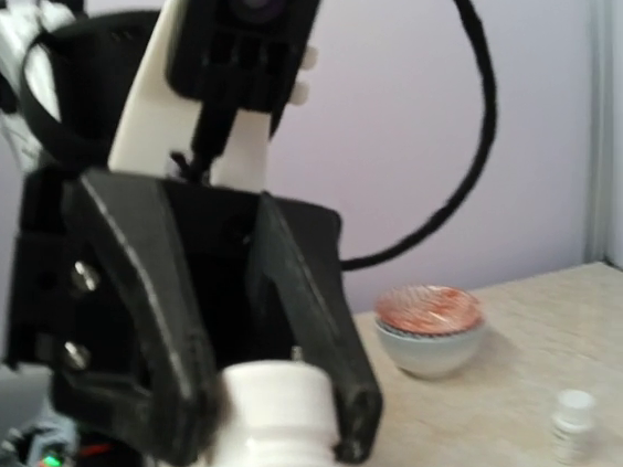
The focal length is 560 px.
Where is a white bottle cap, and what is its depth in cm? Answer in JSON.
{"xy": [574, 404], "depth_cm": 42.0}
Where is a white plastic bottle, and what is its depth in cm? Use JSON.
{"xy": [271, 452], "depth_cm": 8.3}
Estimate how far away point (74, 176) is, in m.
0.16
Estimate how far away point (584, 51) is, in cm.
79.6
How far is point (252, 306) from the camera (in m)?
0.16
